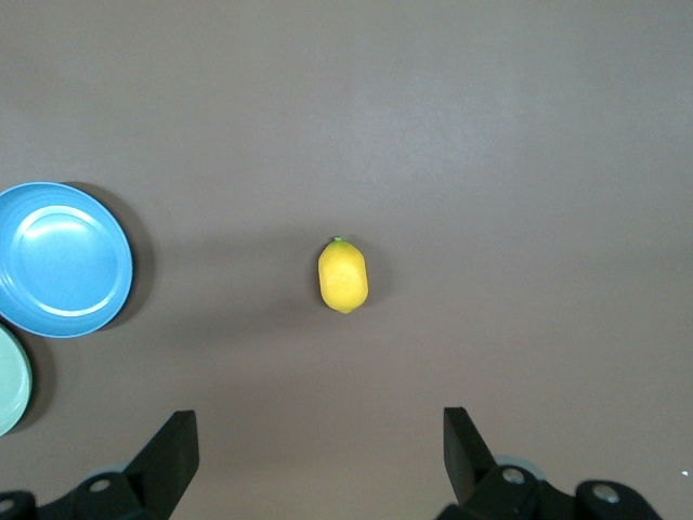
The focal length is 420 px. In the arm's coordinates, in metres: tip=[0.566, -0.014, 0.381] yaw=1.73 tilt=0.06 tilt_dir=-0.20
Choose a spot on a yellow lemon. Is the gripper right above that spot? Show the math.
Yellow lemon: at (343, 276)
Spot straight below the gripper: (342, 265)
Error right in the picture ≈ 0.001 m
Error up in the picture ≈ -0.013 m
Picture right, in the arm's axes = (cos(yaw), sin(yaw)) = (cos(1.73), sin(1.73)) = (-0.159, 0.987)
Picture up, in the arm's axes = (-sin(yaw), cos(yaw)) = (-0.987, -0.159)
Move = error right · picture right + error up · picture up = 0.001 · (-0.159, 0.987) + (-0.013) · (-0.987, -0.159) = (0.013, 0.003) m
Target = tip + move = (0.566, -0.014) + (0.013, 0.003) = (0.579, -0.011) m
Length of the move = √(0.013² + 0.003²) = 0.013 m
Lined up (within 0.02 m)? 0.013 < 0.02, so yes
